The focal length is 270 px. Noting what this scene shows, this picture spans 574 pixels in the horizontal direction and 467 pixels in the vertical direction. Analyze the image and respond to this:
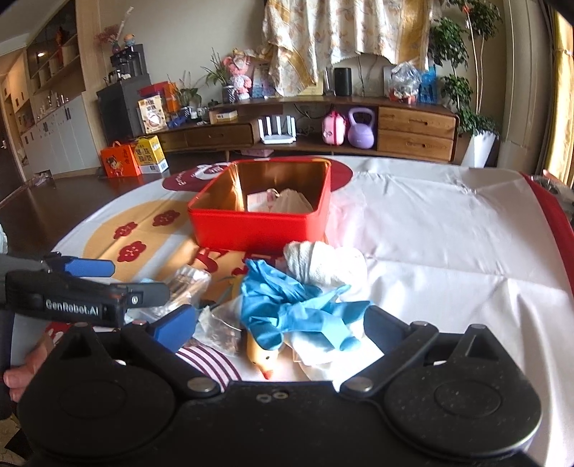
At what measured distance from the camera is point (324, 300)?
0.23m

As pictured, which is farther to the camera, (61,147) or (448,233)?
(61,147)

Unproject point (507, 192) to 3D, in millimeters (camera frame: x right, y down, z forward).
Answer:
(448, -105, 380)

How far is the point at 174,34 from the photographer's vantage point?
5.352 feet

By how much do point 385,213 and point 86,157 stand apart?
330.3 cm

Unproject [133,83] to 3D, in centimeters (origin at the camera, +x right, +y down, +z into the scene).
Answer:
(-132.3, -144.1, 179.0)

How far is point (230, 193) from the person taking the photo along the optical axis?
478 millimetres

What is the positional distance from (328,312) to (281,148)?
5.612 ft

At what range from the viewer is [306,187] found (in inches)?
18.74

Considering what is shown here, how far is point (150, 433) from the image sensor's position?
3.7 centimetres

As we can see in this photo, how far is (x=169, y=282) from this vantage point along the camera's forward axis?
28.4cm

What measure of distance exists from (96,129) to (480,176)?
3.15 metres

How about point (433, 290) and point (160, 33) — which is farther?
point (160, 33)

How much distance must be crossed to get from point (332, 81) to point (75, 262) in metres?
1.89

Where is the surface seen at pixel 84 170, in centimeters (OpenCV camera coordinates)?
(-240.7, -90.4, 251.5)

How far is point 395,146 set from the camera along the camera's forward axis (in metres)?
1.47

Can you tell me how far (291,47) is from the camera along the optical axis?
4.702ft

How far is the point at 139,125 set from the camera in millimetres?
1992

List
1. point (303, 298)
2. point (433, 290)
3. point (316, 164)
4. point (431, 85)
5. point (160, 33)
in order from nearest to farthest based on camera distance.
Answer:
point (303, 298) < point (433, 290) < point (316, 164) < point (431, 85) < point (160, 33)

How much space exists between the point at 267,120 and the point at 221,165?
132.7 centimetres

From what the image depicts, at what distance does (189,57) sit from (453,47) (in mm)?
1990

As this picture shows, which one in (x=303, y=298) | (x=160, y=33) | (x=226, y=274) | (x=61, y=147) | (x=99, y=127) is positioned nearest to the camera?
(x=303, y=298)

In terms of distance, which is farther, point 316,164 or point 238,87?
point 238,87
